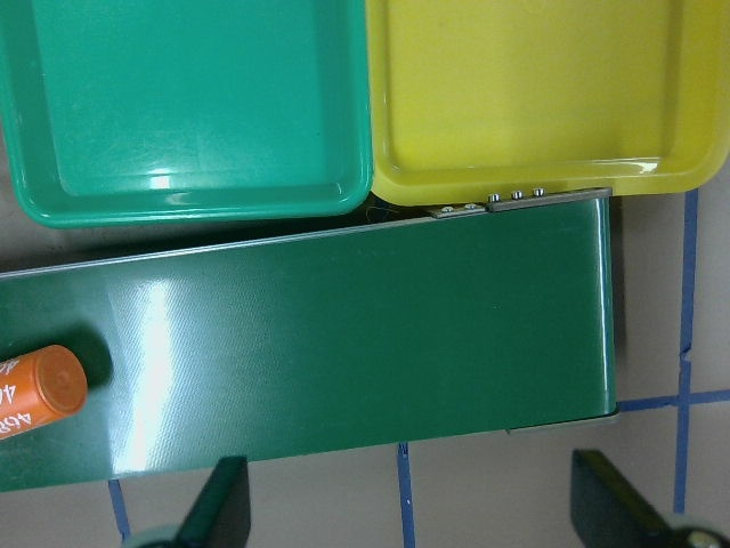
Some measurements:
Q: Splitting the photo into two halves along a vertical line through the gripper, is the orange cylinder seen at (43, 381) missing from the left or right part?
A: right
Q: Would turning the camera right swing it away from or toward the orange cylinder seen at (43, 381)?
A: away from
